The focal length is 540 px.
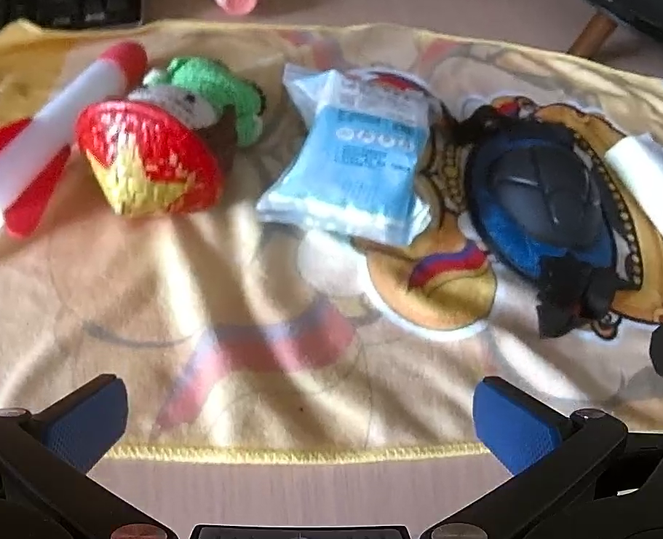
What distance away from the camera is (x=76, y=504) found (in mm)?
66

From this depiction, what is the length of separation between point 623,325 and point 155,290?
0.823ft

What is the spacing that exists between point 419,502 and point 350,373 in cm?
6.5

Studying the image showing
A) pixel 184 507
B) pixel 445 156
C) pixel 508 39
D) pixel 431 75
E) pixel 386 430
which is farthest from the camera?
pixel 508 39

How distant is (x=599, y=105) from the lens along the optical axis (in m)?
0.396

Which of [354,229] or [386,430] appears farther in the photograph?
[354,229]

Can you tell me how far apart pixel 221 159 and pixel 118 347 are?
0.099 m

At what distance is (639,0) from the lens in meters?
0.369

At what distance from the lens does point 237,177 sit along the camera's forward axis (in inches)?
11.74

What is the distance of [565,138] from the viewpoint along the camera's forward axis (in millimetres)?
337

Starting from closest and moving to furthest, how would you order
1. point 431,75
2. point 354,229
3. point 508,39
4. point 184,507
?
point 184,507 < point 354,229 < point 431,75 < point 508,39

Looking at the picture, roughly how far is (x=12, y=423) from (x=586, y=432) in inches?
3.95

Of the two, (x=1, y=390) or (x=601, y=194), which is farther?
(x=601, y=194)

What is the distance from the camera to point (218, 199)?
265 mm

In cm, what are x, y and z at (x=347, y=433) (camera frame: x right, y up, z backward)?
(0.7, -6.9, -22.4)

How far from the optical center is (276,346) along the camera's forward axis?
24.3 cm

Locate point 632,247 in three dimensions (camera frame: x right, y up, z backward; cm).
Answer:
(19.2, 1.2, -31.2)

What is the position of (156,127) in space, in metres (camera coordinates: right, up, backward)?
(-0.075, 0.061, -0.222)

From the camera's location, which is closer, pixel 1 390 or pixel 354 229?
pixel 1 390

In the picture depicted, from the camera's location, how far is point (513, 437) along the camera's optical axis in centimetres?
11.4

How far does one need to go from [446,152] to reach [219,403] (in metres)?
0.209

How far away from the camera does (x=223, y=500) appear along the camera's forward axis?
0.201 meters

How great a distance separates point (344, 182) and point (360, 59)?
6.75 inches
